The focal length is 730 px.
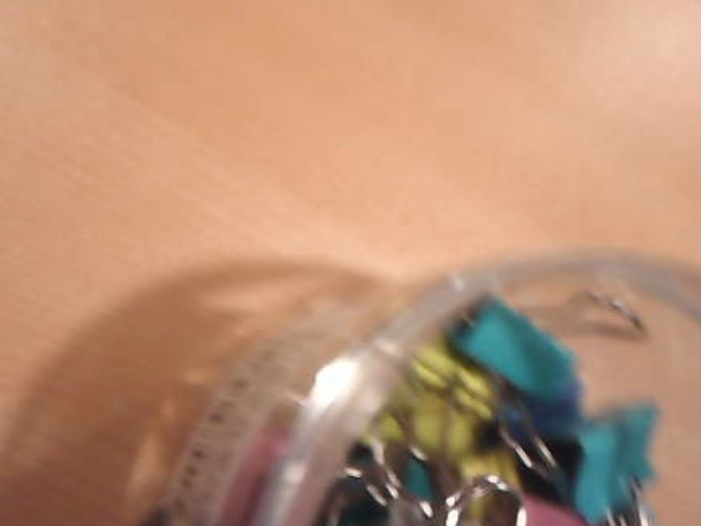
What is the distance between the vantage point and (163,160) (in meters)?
0.14

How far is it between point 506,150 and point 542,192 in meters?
0.01

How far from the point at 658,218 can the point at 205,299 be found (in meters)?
0.11

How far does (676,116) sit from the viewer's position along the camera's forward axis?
186 mm

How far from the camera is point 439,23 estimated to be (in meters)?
0.16

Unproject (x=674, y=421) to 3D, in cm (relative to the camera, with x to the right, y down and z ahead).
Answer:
(7.1, 3.5, 16.3)

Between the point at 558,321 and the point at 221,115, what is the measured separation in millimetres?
83

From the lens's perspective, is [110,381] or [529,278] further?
[529,278]

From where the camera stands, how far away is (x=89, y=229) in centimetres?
13.0

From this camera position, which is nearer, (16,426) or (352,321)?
(16,426)

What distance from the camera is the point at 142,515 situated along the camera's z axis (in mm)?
128

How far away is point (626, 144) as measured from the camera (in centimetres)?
17.9

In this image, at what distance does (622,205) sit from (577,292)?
0.092 ft

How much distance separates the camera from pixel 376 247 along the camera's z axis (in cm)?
15.0

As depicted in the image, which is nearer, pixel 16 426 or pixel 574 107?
pixel 16 426

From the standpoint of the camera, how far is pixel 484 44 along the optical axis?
6.55 inches

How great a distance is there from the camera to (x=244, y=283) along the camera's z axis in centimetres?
14.0

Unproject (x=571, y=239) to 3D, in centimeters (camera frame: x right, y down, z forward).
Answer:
(5.1, -0.5, 16.9)

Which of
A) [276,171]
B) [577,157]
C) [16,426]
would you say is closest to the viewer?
[16,426]

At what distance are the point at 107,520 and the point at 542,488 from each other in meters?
0.07

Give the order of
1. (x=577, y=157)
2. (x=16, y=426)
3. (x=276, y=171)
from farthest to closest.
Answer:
1. (x=577, y=157)
2. (x=276, y=171)
3. (x=16, y=426)

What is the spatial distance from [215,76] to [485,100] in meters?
0.06

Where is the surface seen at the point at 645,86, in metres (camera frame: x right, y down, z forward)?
(0.074, -0.044, 0.183)
